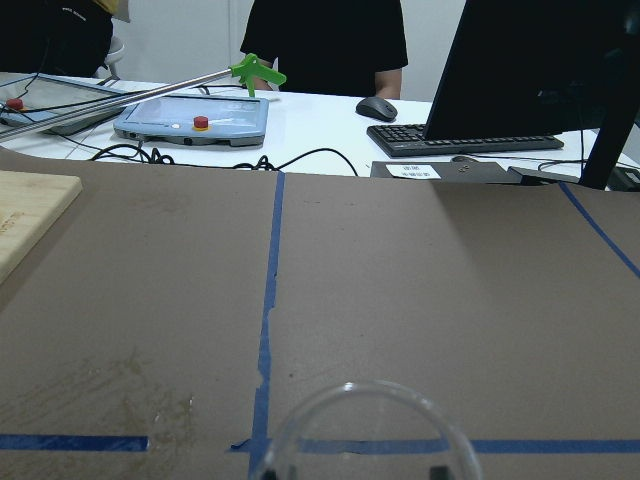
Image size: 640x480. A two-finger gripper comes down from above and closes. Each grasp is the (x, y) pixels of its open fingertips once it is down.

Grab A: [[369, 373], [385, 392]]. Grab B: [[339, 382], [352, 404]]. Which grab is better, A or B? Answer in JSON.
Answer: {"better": "B", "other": "misses"}

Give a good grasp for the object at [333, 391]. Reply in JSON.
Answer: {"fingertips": [[326, 378], [343, 411]]}

